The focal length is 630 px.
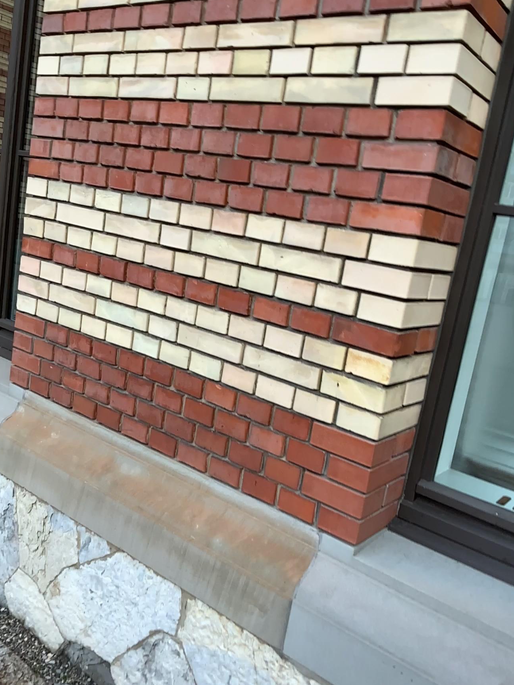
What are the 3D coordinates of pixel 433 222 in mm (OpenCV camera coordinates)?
(421, -287, 1503)

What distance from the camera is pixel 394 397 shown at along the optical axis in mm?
1575

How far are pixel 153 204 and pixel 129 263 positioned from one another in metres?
0.22

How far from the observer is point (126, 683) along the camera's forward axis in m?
2.02

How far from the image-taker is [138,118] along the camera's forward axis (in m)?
1.99

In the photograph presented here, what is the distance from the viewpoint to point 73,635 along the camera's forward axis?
7.20ft

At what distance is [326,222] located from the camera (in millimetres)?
1576

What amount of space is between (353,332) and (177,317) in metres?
0.61

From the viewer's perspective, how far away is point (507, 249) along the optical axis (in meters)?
2.12

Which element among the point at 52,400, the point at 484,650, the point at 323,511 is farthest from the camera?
the point at 52,400

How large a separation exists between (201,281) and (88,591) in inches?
44.3

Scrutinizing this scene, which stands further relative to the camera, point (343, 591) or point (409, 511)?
point (409, 511)

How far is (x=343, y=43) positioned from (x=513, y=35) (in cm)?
40

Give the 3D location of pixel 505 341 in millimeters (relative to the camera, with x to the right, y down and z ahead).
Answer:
(855, -4, 2170)

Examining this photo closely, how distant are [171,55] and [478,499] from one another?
1.56m

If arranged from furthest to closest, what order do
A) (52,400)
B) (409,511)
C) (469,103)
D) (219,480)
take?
(52,400), (219,480), (409,511), (469,103)

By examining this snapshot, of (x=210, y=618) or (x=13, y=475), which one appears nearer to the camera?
(x=210, y=618)

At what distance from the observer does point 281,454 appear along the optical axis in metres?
1.71

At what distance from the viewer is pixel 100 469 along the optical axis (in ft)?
6.83

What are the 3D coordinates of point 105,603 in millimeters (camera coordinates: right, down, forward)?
(-493, 852, 2063)

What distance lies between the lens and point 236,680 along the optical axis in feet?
5.69

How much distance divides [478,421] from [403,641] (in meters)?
0.98

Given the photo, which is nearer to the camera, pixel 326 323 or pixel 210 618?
pixel 326 323
